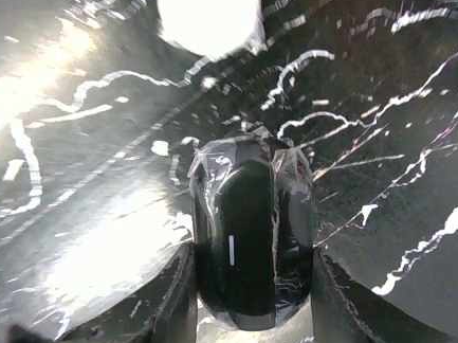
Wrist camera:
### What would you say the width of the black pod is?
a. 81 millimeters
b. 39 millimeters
b

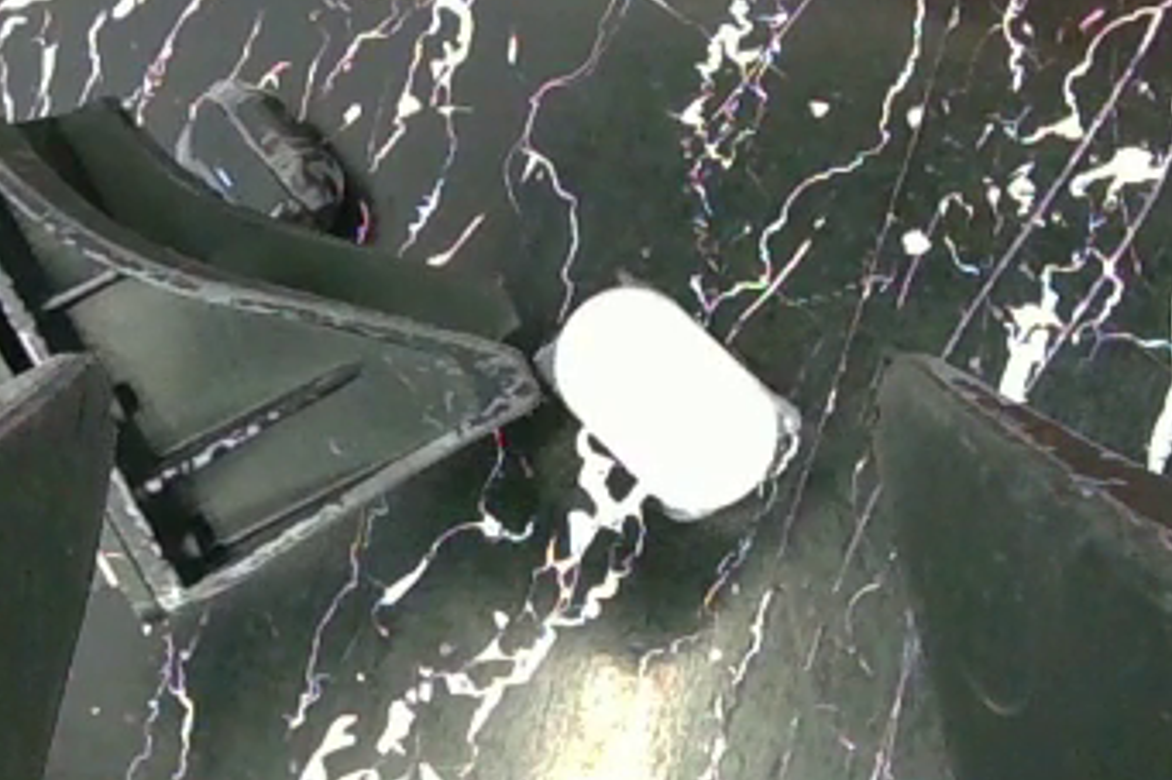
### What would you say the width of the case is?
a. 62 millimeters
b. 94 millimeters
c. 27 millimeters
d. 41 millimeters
d

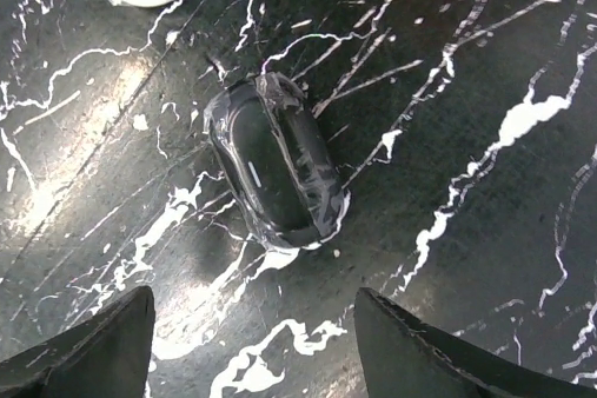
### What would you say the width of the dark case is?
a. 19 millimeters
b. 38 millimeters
b

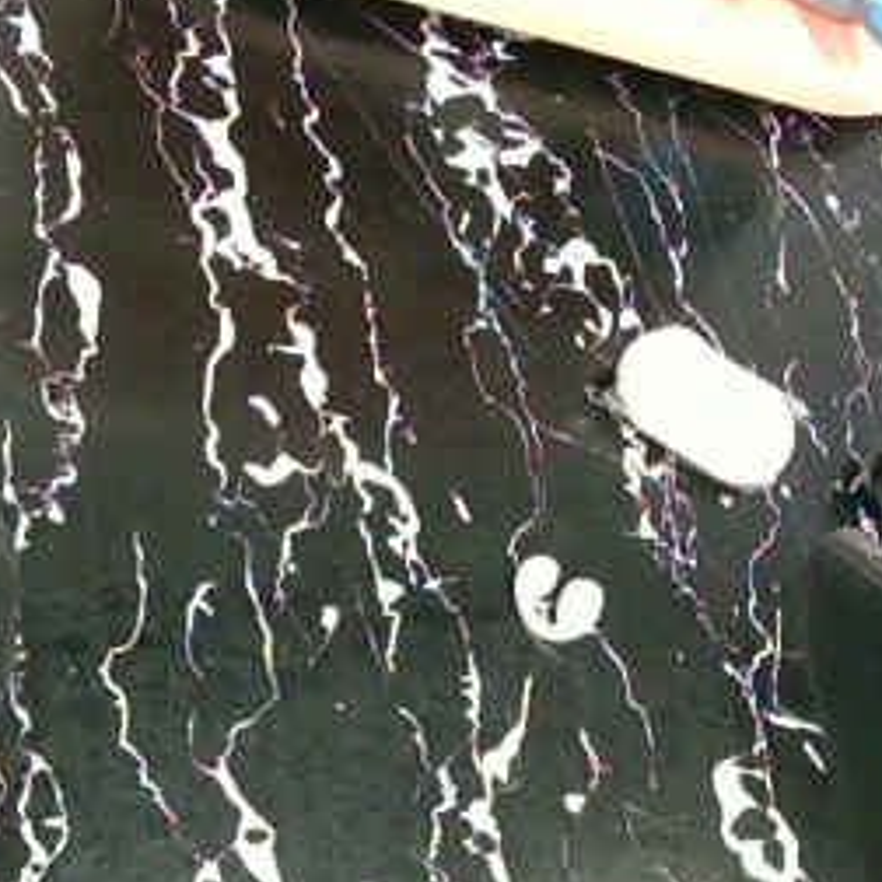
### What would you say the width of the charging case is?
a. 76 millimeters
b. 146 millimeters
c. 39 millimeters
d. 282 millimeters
c

